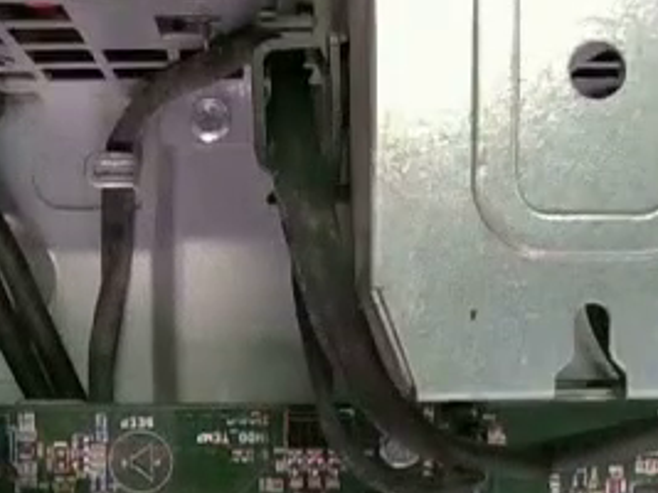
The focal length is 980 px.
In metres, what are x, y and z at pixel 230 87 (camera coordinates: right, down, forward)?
(-0.020, -0.031, 0.200)

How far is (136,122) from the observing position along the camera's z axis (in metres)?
0.196

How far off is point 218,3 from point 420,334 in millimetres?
64

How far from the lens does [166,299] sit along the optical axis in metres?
0.202

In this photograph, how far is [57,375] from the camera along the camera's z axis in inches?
7.64

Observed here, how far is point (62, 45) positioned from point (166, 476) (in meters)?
0.081

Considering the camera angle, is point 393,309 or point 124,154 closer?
point 393,309

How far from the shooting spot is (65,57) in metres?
0.175

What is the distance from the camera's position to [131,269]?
0.202 meters

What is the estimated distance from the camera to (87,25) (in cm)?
15.5

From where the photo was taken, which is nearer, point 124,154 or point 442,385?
point 442,385

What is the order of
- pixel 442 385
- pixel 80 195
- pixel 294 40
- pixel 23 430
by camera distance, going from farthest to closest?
pixel 80 195 > pixel 23 430 > pixel 294 40 > pixel 442 385

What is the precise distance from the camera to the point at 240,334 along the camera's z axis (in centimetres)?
20.2

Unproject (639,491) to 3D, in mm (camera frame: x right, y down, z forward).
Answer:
(61, 48, 193)

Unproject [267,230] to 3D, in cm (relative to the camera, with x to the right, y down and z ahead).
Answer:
(-1.3, -0.3, 20.4)

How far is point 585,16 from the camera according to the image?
0.112 metres

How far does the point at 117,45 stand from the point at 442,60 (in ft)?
0.248

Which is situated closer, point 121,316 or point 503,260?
point 503,260

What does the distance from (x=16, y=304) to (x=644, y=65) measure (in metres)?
0.130

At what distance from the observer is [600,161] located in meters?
0.111

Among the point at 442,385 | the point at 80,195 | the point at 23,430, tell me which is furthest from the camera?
the point at 80,195

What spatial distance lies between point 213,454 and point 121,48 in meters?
0.076
